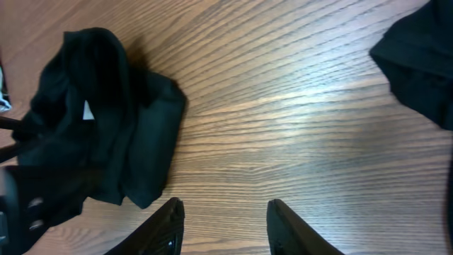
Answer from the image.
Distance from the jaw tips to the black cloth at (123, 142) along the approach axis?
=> about 0.179 m
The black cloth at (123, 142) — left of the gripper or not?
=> yes
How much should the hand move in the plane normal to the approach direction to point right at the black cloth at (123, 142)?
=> left by 0.127 m; down by 0.065 m
